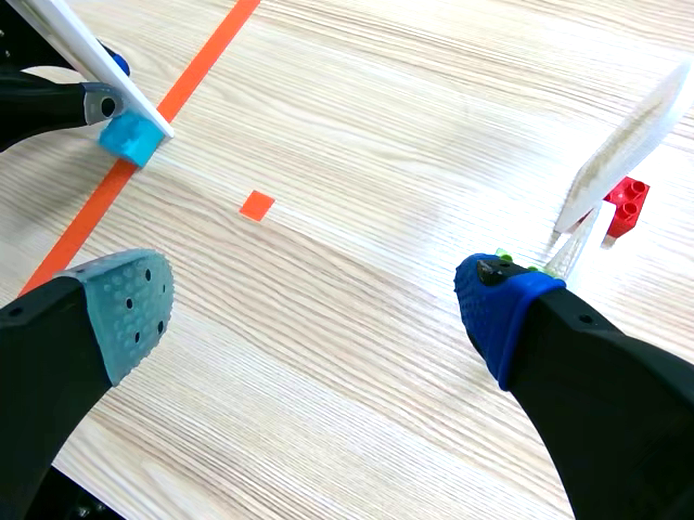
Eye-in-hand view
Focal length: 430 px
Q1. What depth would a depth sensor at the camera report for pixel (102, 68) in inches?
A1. Depth: 11 inches.

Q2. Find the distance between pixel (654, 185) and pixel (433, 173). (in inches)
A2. The distance is about 6 inches.

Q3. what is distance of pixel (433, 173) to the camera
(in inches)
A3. That's 12 inches.

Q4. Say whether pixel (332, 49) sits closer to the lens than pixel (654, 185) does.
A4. No

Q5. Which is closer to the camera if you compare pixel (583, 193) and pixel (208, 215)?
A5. Pixel (583, 193).

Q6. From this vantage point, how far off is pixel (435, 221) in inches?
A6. It's about 12 inches away.

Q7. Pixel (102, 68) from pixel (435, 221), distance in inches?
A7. 9 inches

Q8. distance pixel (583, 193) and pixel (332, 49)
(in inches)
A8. That's roughly 9 inches.

